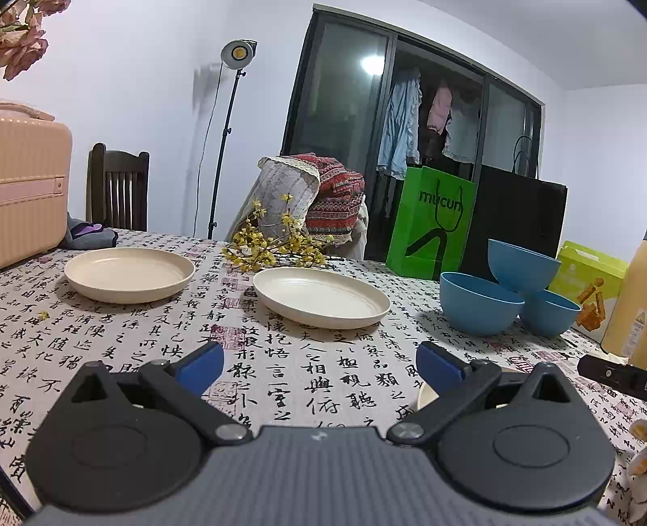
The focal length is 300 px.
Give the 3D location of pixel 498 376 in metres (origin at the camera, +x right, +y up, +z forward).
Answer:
(0.058, -0.035, 0.082)

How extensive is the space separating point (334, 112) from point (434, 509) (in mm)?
2338

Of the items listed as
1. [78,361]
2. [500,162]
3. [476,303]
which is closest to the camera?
[78,361]

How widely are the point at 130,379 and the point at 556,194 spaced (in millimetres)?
869

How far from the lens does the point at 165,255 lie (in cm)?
45.9

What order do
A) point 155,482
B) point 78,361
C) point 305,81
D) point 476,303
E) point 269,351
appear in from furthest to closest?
point 305,81 > point 476,303 > point 269,351 > point 78,361 > point 155,482

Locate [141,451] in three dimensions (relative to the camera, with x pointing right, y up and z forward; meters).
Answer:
(-0.037, -0.037, 0.046)

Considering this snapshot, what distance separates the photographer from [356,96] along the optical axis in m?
2.020

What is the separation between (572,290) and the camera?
0.559 meters

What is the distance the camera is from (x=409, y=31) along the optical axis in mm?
1810

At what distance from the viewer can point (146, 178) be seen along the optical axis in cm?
106.1

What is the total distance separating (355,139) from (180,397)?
90.64 inches

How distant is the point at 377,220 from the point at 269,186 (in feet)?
6.858

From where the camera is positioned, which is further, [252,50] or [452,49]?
[452,49]

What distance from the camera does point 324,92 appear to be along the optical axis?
1.978 metres

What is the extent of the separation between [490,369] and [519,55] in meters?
3.432

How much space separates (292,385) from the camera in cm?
25.1

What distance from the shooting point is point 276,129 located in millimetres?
1850

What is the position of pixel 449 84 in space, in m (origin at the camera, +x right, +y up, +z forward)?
(1.311, 1.889, 2.464)

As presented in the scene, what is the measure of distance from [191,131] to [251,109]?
42.3 cm

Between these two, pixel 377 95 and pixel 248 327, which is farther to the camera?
pixel 377 95

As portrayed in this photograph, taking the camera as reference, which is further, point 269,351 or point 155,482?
point 269,351

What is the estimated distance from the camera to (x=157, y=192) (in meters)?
1.370
